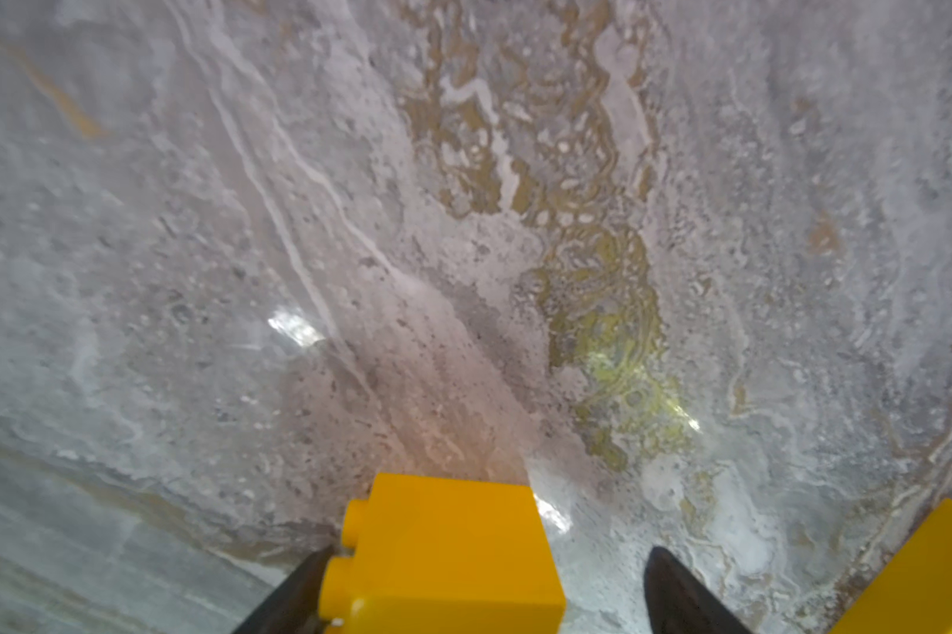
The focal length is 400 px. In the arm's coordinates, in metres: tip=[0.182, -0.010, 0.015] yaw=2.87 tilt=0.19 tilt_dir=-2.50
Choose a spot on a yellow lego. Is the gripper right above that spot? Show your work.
Yellow lego: pixel (446, 598)
Going straight down, the gripper lands at: (487, 572)
Error right in the image ≈ -0.010 m
Error up in the image ≈ 0.018 m (measured in the arm's xy plane; from this camera angle, the point appears below the landing spot)
Image right, in the arm's axes = (cos(yaw), sin(yaw)) = (cos(2.87), sin(2.87)) = (-0.963, 0.268)
Image up, in the arm's axes = (-sin(yaw), cos(yaw)) = (-0.268, -0.963)
Move = error right × image right + error up × image up = -0.010 × (-0.963, 0.268) + 0.018 × (-0.268, -0.963) = (0.005, -0.020) m
New position = tip + move = (0.182, -0.010) + (0.005, -0.020) = (0.187, -0.030) m
Length of the move = √(0.005² + (-0.020)²) = 0.021 m
Lined up (within 0.02 m)? 0.021 ≥ 0.02, so no
